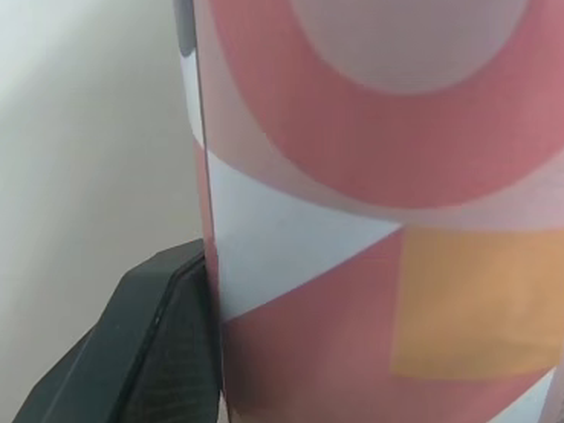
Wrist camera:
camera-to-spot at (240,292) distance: 69 mm.
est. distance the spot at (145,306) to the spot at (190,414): 14 mm.
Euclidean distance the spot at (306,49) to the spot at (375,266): 21 mm.
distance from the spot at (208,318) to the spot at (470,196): 40 mm.
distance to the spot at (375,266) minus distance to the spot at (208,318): -22 mm.
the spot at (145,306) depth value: 70 mm.
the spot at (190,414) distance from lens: 73 mm.
